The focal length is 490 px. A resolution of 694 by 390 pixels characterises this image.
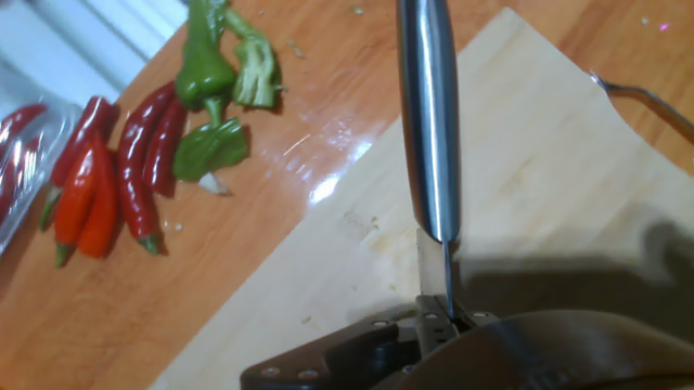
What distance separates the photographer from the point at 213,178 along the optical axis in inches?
12.43

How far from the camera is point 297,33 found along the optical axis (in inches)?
12.67

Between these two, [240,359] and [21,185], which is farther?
[21,185]

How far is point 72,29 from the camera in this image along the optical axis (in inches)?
13.28

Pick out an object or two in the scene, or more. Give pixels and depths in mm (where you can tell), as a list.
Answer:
- board (542, 185): 287 mm
- metal utensil (642, 98): 299 mm
- knife (429, 129)

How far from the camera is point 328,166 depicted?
315 millimetres

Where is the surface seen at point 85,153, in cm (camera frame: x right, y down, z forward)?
(-16.8, -2.7, 30.8)

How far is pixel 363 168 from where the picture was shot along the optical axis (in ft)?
0.982

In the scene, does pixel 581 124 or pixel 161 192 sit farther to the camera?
pixel 161 192

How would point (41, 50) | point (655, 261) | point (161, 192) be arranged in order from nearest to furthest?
point (655, 261), point (161, 192), point (41, 50)

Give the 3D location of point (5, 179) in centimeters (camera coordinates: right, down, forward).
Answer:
(-22.4, -1.1, 31.6)

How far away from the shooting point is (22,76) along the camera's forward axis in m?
0.336

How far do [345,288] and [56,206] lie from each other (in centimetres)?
19.1

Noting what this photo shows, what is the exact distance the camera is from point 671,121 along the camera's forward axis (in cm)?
29.7

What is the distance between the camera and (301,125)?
318 mm

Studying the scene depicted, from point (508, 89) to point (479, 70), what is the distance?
0.020 metres

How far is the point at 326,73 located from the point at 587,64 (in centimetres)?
16.2

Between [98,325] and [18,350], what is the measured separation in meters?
0.059
